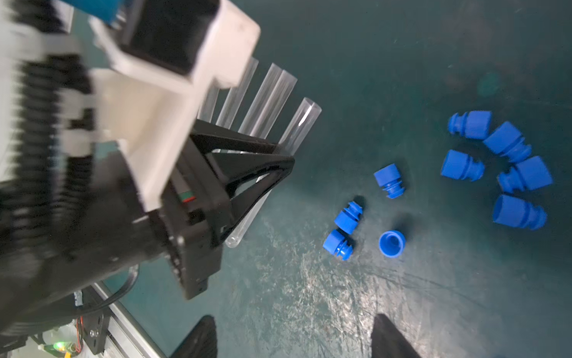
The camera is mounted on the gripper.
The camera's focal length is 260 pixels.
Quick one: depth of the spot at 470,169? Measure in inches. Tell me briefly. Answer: The range from the camera to the spot at 470,169 is 6.2 in.
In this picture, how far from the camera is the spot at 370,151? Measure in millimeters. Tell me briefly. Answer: Relative to the camera, the spot at 370,151 sits at a depth of 202 mm.
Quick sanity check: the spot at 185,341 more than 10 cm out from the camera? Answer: No
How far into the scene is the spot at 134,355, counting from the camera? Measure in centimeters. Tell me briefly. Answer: The camera is separated from the spot at 134,355 by 35.3 cm.
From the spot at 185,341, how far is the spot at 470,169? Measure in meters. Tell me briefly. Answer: The 3D distance between the spot at 185,341 and the spot at 470,169 comes to 0.172 m.
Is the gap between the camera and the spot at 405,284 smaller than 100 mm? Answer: No
